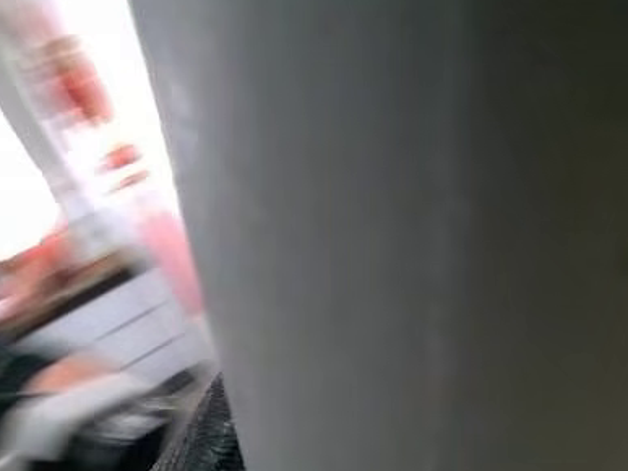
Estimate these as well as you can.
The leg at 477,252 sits 4.5 centimeters from the camera.
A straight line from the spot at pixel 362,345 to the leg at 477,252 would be 1.2 centimeters long.
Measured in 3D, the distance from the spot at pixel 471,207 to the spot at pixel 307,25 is 1.5 centimeters.
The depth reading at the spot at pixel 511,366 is 5.0 centimeters.
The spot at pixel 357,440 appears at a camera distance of 5.7 centimeters.
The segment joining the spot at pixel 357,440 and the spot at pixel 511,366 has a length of 1.6 centimeters.
